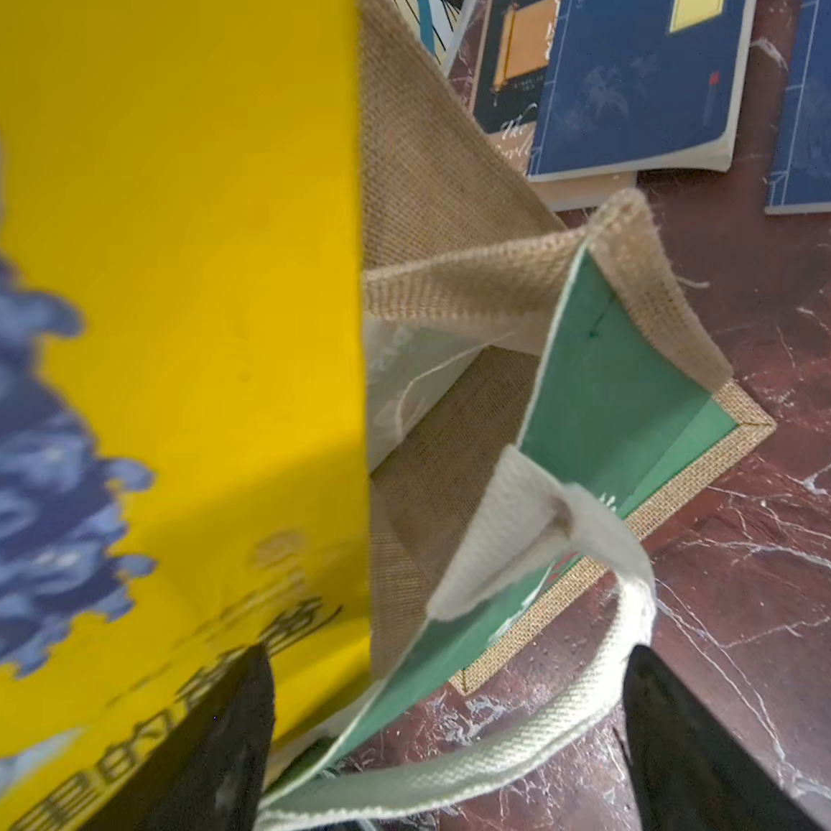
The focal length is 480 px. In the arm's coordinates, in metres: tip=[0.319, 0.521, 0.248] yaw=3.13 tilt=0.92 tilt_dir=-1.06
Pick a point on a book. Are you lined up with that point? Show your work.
Book: pixel (183, 230)
Going straight down, the gripper lands at: (664, 596)
Error right in the picture ≈ 0.008 m, ignoring height (the point only appears left of the landing spot because of the viewpoint)
Error up in the picture ≈ 0.052 m
Picture right, in the arm's axes = (cos(yaw), sin(yaw)) = (cos(3.13), sin(3.13)) = (-1.000, 0.012)
Picture up, in the arm's axes = (-sin(yaw), cos(yaw)) = (-0.012, -1.000)
Move = error right * picture right + error up * picture up = 0.008 * (-1.000, 0.012) + 0.052 * (-0.012, -1.000) = (-0.009, -0.052) m
Target = tip + move = (0.319, 0.521) + (-0.009, -0.052) = (0.310, 0.469) m
Length of the move = sqrt((-0.009)^2 + (-0.052)^2) = 0.053 m
Lined up (within 0.02 m)? 0.053 >= 0.02, so no
